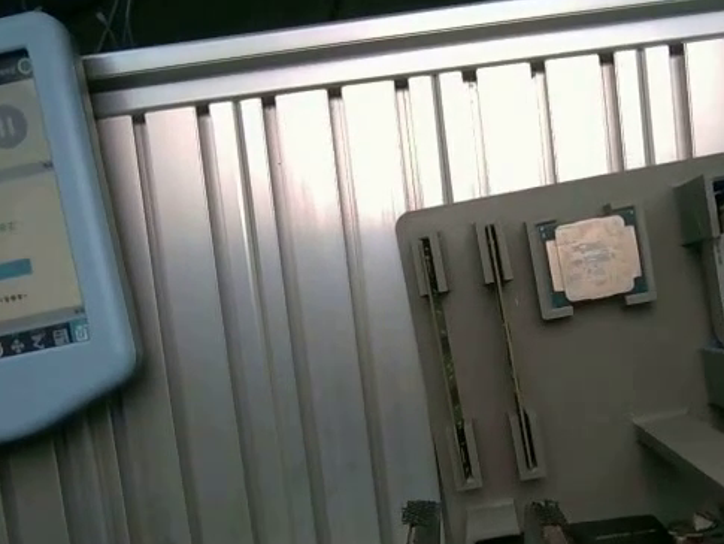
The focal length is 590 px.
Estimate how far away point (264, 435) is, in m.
0.360
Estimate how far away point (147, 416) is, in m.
0.362
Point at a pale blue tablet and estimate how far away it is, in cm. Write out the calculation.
Pixel: (48, 319)
Edges: (51, 18), (51, 425)
Apparent size = 425 - 18 = 407 px
Actual size ≈ 22.5 cm
Distance = focal length × actual size / apparent size = 590 × 22.5 / 407 = 32.6 cm
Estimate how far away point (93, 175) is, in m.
0.327
